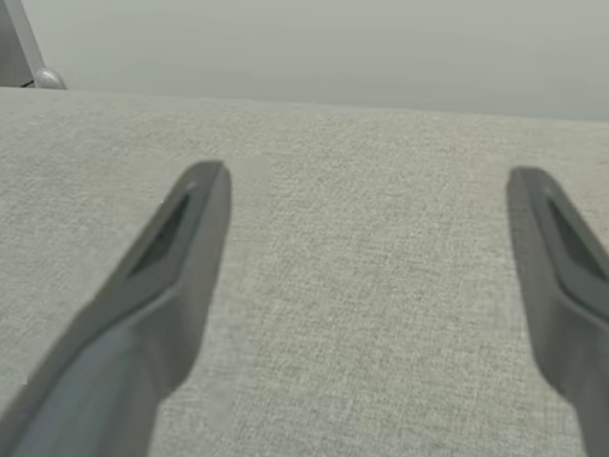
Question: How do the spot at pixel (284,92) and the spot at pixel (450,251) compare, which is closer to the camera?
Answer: The spot at pixel (450,251)

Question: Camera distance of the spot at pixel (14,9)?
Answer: 30.5 inches

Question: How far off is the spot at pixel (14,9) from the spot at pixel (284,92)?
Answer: 13.4 inches

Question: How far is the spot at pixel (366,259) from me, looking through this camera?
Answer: 11.6 inches

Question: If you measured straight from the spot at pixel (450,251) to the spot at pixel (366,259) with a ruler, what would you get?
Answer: 1.4 inches

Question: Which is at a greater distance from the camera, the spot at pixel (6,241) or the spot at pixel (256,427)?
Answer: The spot at pixel (6,241)

